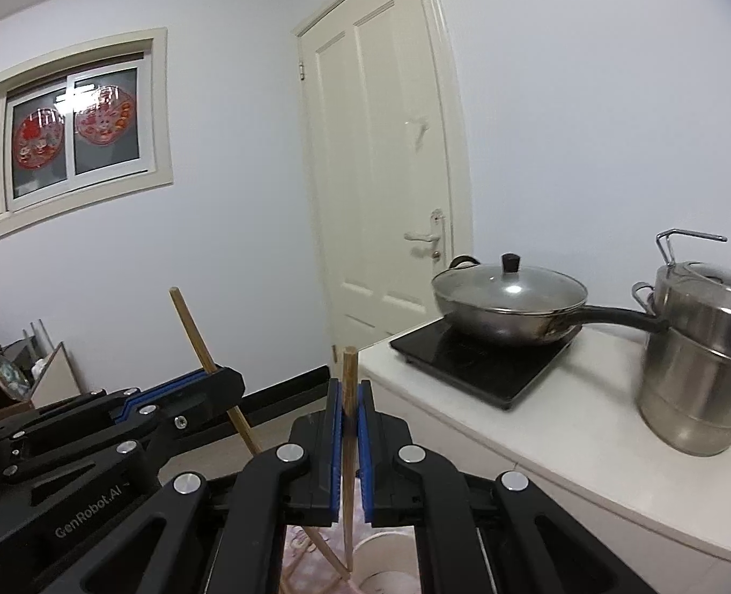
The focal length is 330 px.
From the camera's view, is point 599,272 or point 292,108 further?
point 292,108

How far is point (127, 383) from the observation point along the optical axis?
4.181ft

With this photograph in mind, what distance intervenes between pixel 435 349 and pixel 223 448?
1.35 meters

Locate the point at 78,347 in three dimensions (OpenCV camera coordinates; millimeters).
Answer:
(-1326, 223, 1096)

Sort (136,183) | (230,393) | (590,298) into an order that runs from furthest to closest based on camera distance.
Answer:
(136,183), (590,298), (230,393)

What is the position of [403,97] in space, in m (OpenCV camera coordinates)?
(0.137, -0.675, 0.976)

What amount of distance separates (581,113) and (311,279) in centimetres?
148.2

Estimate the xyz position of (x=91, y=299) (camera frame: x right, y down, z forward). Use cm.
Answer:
(-122.9, 0.0, 111.8)

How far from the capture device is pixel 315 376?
1901mm

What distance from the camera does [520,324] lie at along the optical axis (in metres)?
0.49

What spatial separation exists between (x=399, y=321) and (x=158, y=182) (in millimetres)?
1233

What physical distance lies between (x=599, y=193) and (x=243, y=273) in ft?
4.87

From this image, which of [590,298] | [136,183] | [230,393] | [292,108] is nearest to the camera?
[230,393]

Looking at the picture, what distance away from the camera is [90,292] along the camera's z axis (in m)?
1.11

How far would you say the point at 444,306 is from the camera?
60.4cm

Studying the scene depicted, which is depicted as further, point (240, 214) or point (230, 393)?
point (240, 214)

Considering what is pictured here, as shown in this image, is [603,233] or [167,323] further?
[167,323]

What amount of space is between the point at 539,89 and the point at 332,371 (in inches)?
68.14

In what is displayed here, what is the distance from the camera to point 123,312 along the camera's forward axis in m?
1.22

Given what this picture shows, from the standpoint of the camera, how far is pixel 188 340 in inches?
56.60

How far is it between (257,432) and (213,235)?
1015mm

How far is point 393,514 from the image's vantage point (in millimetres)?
65

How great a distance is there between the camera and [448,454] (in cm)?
49.1
